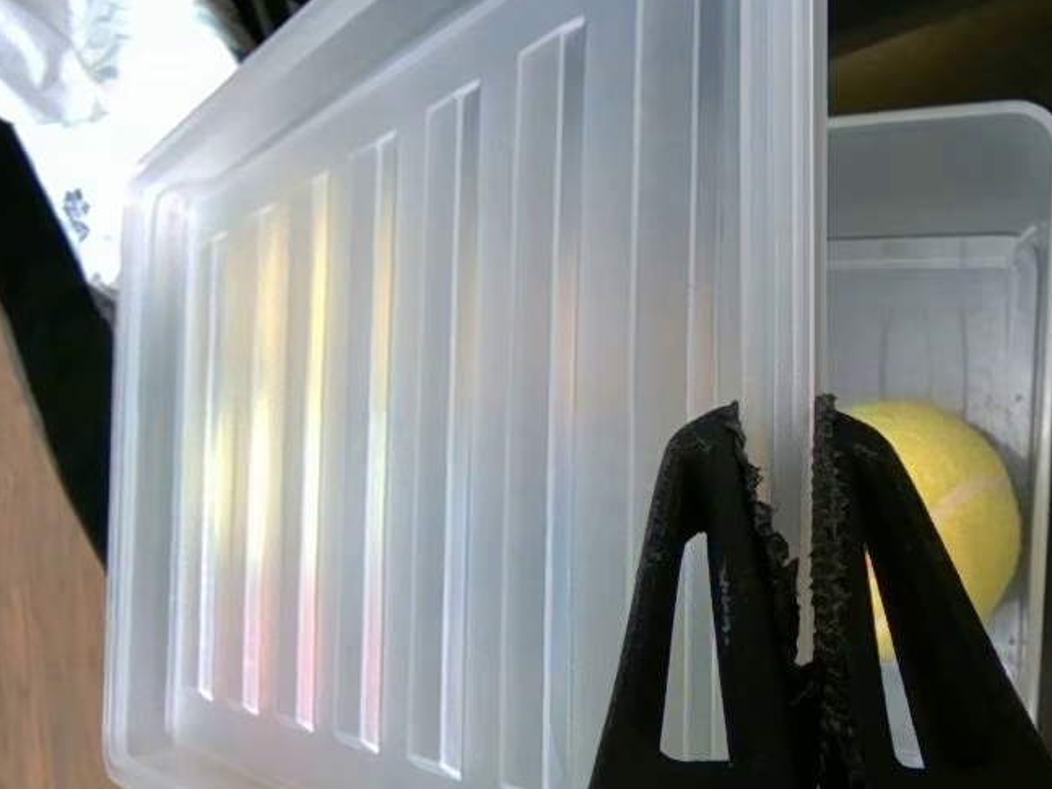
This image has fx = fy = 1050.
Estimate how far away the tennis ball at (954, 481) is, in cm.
24.9
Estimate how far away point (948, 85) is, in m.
0.296
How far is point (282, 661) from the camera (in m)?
0.254
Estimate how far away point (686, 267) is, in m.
0.159
